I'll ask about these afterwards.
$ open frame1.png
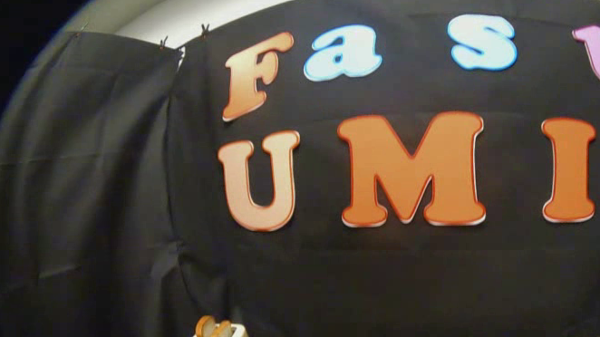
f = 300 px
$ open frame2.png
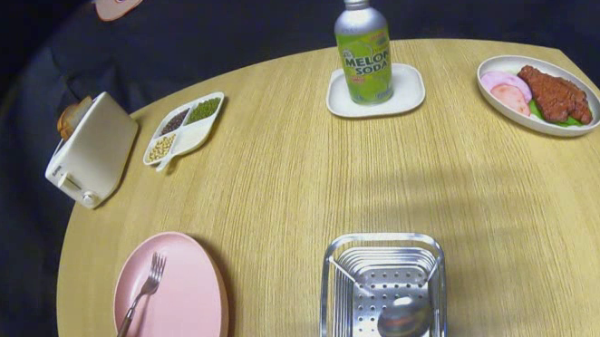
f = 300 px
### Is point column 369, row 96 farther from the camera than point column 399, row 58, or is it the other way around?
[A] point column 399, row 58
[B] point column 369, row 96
[A] point column 399, row 58

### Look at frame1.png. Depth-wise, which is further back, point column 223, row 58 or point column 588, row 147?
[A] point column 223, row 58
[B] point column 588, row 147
[A] point column 223, row 58

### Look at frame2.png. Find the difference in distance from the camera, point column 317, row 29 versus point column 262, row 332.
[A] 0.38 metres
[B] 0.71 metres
[A] 0.38 metres

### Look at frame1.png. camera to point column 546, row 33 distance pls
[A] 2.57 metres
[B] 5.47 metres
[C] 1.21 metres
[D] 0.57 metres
[D] 0.57 metres

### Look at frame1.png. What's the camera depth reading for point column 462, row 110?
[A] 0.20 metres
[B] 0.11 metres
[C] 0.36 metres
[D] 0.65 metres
[D] 0.65 metres

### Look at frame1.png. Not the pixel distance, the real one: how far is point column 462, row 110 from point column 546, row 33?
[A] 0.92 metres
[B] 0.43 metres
[B] 0.43 metres

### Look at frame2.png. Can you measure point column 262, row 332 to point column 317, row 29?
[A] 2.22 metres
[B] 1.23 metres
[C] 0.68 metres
[C] 0.68 metres

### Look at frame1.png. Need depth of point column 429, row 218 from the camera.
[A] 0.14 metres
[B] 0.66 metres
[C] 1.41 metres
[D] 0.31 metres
[B] 0.66 metres

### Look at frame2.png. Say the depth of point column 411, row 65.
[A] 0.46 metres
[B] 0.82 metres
[A] 0.46 metres

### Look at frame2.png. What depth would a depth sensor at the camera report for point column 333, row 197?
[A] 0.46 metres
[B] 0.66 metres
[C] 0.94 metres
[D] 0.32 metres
[D] 0.32 metres

